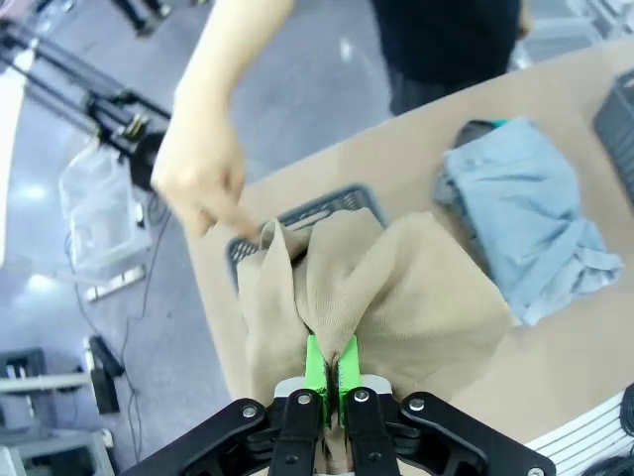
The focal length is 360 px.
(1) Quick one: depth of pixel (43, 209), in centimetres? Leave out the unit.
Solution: 214.1
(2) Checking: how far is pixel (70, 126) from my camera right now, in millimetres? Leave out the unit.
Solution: 2224
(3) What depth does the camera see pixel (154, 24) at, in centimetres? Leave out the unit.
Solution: 215.0
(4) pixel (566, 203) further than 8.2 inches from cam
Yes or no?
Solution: Yes.
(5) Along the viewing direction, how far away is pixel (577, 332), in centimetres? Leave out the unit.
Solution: 44.5
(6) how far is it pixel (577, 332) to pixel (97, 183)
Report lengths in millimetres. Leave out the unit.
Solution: 2303
